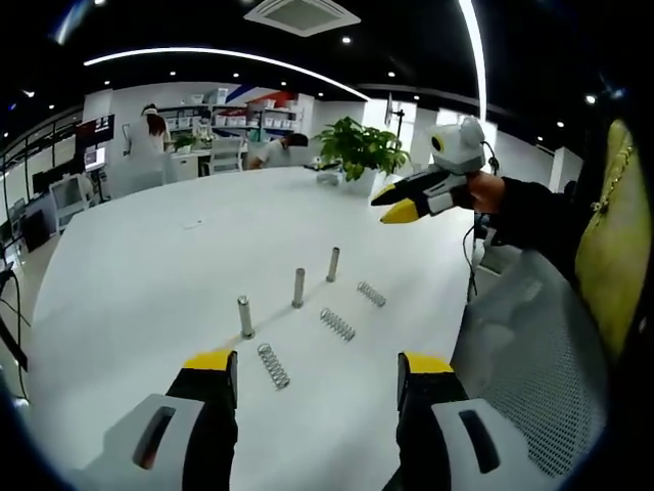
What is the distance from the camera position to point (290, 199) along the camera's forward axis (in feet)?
2.363

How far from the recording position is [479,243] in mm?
918

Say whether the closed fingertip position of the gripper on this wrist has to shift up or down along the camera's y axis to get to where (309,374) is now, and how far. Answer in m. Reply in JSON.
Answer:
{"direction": "down", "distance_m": 0.069}

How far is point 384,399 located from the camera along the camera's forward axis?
18.3 centimetres

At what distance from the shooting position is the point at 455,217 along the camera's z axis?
2.911ft

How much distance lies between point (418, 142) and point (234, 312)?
19.123 ft

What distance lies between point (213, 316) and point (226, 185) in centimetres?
73.5

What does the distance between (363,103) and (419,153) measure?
2.378 metres

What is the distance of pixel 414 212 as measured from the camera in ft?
0.869

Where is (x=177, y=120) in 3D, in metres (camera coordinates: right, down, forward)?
(-3.403, -3.149, 3.500)

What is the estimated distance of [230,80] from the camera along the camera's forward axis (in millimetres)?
3849

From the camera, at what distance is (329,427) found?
0.506ft

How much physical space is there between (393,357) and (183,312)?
28.0 centimetres

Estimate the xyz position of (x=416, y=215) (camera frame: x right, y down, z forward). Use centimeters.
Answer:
(12.6, -5.2, 26.7)

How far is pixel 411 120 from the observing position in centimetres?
453.2

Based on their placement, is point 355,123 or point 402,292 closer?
point 402,292

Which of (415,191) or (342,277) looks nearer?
(415,191)

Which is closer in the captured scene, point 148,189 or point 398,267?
point 398,267

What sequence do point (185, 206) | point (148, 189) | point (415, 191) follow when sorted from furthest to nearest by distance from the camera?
point (148, 189) > point (185, 206) > point (415, 191)

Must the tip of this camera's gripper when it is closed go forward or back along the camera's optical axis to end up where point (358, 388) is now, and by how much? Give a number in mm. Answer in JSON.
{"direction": "forward", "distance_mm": 79}

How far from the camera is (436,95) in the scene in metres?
3.440

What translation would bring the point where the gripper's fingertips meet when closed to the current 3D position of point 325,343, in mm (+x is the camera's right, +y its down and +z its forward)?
(0, 48, 129)

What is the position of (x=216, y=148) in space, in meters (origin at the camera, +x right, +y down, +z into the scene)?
(-1.500, -1.491, 2.542)

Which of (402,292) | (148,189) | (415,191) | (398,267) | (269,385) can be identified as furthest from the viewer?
(148,189)

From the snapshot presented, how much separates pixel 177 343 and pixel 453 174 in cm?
42.0

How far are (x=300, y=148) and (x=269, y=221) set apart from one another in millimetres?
1263

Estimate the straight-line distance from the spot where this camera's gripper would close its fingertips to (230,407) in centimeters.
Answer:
6.3
